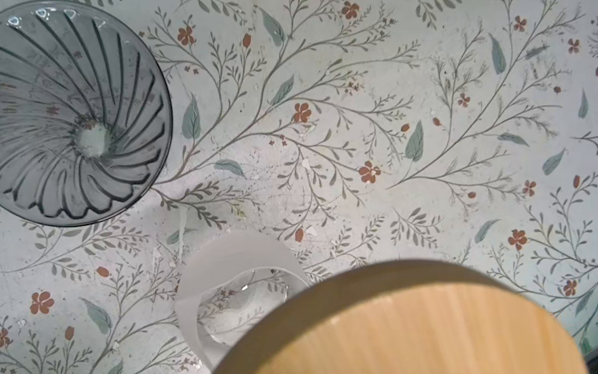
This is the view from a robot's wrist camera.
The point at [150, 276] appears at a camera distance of 11 in.
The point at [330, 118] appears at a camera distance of 13 in.
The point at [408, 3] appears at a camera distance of 14 in.
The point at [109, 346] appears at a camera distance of 10 in.
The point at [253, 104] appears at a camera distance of 12 in.
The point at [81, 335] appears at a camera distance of 10 in.
